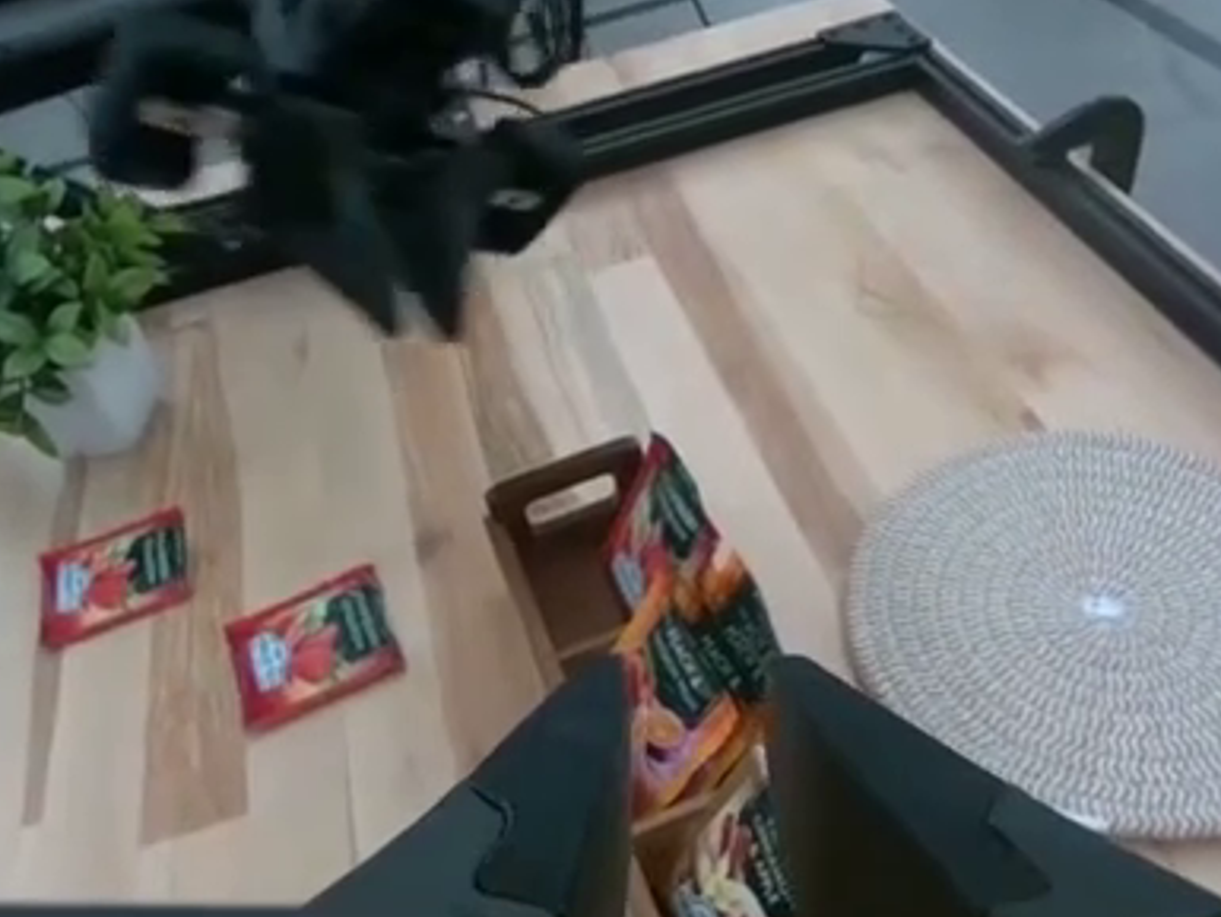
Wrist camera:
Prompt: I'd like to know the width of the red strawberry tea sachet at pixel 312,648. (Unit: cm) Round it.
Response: Around 7 cm, I'd say.

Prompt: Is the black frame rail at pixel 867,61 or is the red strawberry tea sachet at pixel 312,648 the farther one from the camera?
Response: The black frame rail is further away.

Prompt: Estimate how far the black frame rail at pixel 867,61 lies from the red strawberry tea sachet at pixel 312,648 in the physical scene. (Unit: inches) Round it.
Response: It's about 22 in.

